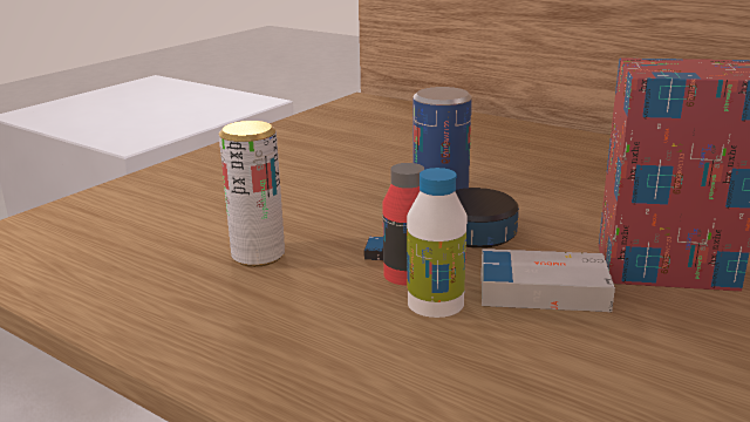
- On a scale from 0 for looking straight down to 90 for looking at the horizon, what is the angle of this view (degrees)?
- 66 degrees
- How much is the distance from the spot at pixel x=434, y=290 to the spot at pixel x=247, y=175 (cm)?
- 20 centimeters
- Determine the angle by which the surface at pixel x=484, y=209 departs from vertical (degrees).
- 90 degrees
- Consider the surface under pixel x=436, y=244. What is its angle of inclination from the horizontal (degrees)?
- 90 degrees
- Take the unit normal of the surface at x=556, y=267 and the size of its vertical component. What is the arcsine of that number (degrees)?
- 90 degrees
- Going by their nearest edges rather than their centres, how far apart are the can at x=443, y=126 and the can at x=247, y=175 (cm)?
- 19 centimeters
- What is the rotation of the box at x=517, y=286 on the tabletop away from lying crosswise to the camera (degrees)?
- 7 degrees
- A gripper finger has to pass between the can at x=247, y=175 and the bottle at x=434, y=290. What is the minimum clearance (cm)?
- 14 centimeters
